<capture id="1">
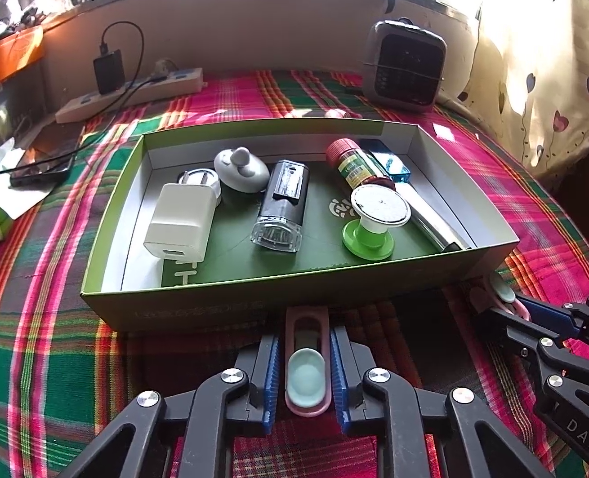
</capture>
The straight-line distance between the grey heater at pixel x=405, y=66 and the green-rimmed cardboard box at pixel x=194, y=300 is 0.39 metres.
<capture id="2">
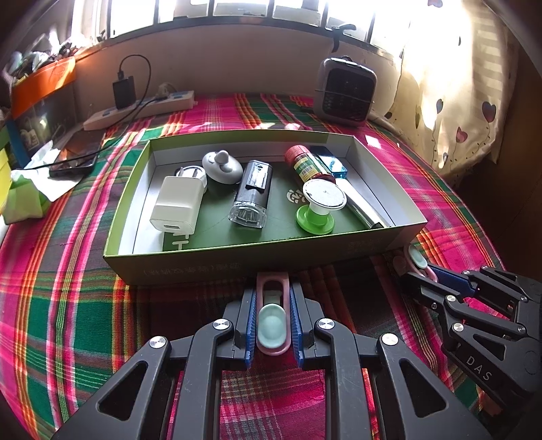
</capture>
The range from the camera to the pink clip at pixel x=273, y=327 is 0.10 metres.
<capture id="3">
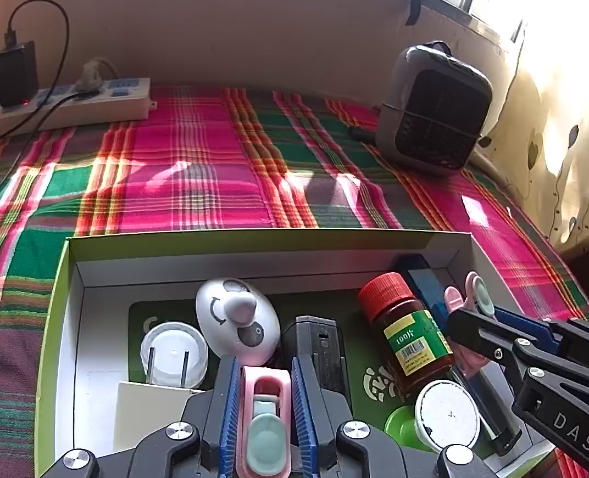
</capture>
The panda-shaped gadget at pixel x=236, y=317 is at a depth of 0.14 metres.
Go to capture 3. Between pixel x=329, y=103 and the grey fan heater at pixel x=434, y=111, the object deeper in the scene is pixel x=329, y=103.
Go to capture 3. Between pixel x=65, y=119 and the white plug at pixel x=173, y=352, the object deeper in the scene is pixel x=65, y=119.
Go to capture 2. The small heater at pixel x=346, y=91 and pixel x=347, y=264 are 0.34 metres apart.
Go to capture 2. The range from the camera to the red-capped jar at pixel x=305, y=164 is 0.18 metres.
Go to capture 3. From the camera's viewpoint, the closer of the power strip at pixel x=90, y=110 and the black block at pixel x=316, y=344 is the black block.
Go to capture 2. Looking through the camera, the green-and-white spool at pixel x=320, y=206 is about 0.14 metres away.
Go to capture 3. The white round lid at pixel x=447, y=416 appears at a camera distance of 0.11 metres.
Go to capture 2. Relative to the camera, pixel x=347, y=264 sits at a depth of 0.15 metres.
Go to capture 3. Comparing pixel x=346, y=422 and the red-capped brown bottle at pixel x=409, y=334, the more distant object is the red-capped brown bottle at pixel x=409, y=334.
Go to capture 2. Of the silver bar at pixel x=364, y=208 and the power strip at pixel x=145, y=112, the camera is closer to the silver bar.
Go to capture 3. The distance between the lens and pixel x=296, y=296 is 0.18 metres.
